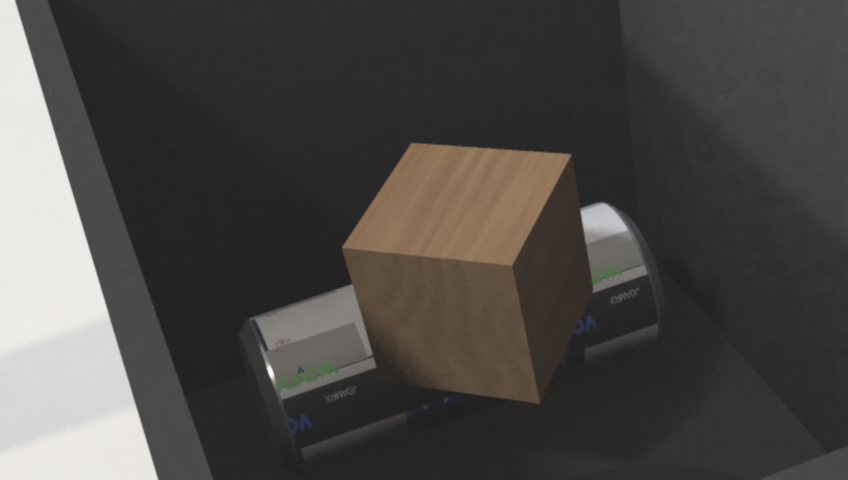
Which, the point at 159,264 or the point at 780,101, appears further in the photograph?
the point at 159,264

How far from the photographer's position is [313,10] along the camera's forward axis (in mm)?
483

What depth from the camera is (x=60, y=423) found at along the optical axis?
1.788 ft

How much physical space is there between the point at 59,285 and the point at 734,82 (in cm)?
30.0

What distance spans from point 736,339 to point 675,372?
0.024 metres

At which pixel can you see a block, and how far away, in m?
(472, 270), 0.409 m

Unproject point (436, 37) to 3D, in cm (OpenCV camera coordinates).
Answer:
(0.4, -6.7, 50.3)

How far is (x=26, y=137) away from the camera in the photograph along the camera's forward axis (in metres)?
0.727

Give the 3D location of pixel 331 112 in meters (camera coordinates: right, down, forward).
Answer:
(-0.031, -0.042, 0.504)

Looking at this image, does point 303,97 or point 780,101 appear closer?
point 780,101

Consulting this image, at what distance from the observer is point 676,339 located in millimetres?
526

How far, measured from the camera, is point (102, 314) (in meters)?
0.597

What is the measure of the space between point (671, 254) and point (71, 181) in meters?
0.266

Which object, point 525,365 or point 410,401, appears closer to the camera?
point 525,365

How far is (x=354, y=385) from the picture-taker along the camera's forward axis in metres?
0.471

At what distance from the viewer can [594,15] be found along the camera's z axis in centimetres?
51.9

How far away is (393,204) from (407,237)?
1.7 cm

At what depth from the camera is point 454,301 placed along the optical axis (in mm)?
419
